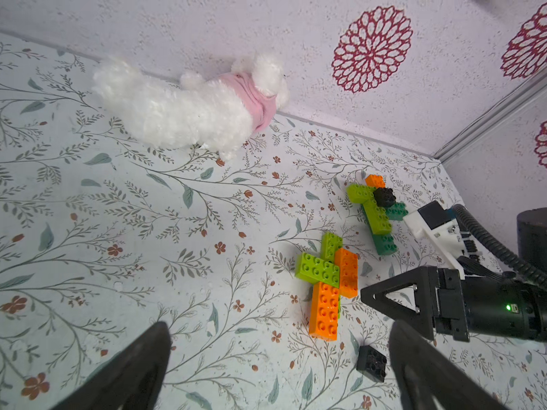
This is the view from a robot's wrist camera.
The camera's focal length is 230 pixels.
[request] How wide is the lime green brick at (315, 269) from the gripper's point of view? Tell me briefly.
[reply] About 3.5 cm, judging by the image.
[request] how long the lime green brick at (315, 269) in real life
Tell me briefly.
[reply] About 6.9 cm, I think.
